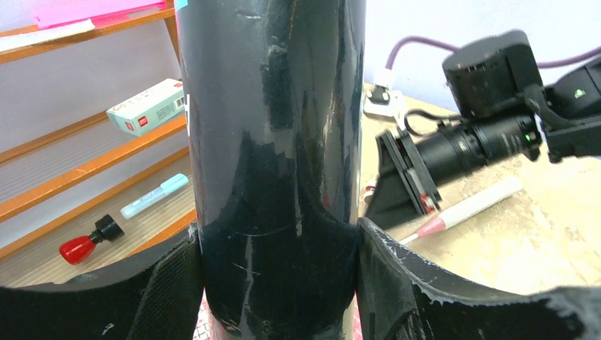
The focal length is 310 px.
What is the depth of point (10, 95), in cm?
41.4
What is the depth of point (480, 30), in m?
0.623
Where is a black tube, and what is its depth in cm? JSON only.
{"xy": [272, 51], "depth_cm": 7.9}
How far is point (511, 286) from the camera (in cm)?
39.2
